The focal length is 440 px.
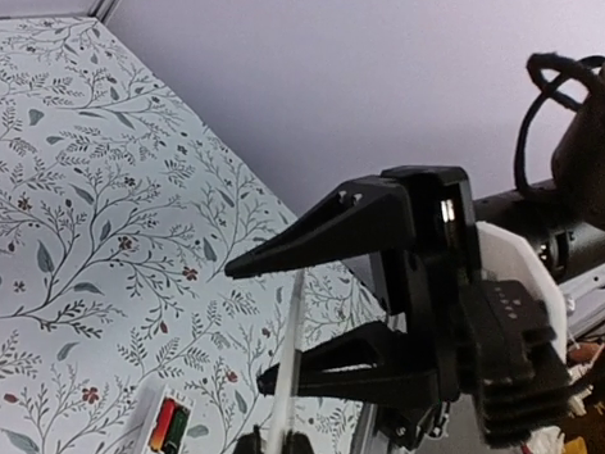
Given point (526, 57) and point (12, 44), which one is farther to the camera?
point (526, 57)

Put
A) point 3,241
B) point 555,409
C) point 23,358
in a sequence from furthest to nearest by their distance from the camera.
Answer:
1. point 3,241
2. point 23,358
3. point 555,409

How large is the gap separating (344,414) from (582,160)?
1.289 feet

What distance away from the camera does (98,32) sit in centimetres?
61.3

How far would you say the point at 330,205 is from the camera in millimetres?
206

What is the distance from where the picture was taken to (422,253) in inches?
6.80

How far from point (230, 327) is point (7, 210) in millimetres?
244

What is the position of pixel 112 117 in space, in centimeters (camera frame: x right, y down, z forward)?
(-23.9, -14.0, 50.6)

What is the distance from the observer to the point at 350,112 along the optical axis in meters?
0.655

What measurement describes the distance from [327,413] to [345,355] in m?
0.270

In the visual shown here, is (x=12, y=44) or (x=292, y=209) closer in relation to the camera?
(x=12, y=44)

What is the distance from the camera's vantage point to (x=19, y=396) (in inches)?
9.47

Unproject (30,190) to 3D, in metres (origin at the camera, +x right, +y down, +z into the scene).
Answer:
(-0.252, -0.035, 0.351)

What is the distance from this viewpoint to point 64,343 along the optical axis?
0.961 feet

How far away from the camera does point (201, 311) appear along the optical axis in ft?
1.375

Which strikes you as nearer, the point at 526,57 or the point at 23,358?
the point at 23,358

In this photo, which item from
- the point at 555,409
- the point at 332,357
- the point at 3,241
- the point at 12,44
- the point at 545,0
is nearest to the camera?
the point at 555,409

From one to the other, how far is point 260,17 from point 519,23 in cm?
39.3

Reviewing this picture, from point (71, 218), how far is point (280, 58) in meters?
0.421

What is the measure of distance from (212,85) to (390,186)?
0.604m

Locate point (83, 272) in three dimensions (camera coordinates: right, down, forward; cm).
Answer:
(-18.9, 4.0, 34.5)

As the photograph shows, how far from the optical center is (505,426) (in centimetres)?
10.1

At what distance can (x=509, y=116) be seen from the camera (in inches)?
23.28
